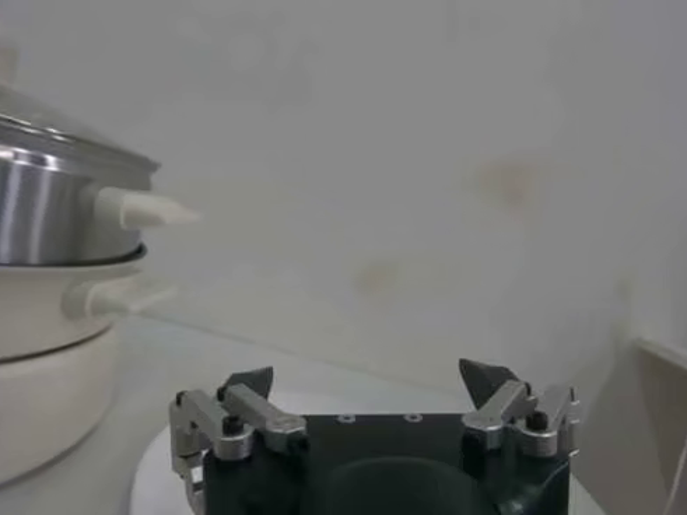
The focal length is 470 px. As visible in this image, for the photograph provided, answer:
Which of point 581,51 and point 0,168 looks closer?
point 0,168

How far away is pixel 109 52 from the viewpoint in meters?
0.651

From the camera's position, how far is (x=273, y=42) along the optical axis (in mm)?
639

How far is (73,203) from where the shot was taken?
0.902 feet

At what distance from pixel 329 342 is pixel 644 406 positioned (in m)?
0.483

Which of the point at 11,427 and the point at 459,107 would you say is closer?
the point at 11,427

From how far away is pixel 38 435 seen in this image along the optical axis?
0.299 meters

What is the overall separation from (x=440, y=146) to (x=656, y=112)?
303 millimetres

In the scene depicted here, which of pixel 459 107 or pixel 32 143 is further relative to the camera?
pixel 459 107

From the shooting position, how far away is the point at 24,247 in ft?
0.841

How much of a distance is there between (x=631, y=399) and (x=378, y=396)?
39.9cm

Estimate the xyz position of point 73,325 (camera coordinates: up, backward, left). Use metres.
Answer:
(-0.043, -0.296, 0.173)

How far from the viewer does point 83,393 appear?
12.87 inches

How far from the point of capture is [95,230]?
0.294 metres

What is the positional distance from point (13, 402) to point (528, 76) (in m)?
0.663

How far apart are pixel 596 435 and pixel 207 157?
0.709m

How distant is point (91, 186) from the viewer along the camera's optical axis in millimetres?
282

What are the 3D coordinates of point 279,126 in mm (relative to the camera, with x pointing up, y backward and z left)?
(182, -650, 90)

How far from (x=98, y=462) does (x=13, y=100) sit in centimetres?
24.9

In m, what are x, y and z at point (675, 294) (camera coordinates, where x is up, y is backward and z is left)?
(-0.054, -0.661, -0.481)

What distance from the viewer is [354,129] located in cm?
64.6

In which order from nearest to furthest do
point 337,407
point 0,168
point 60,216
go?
point 0,168 → point 60,216 → point 337,407

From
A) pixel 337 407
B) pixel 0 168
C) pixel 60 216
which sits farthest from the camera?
pixel 337 407
